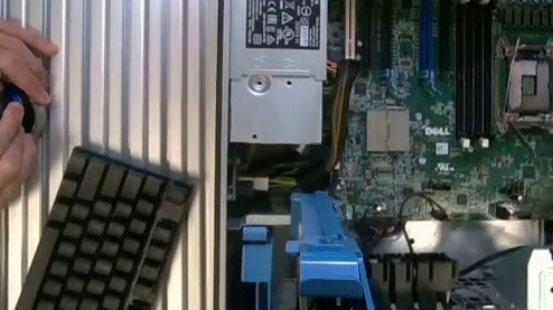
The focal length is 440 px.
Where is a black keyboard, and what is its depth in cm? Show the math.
Location: (94, 269)
Endpoints: (32, 263), (150, 307)
Span in the image = √((150 - 32)² + (307 - 263)²) = 126 px
Actual span ≈ 12.1 cm
Depth = focal length · actual span / span in the image = 440 · 12.1 / 126 = 42.3 cm
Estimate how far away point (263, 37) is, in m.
0.301
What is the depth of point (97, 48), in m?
0.456
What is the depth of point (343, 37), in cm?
45.1
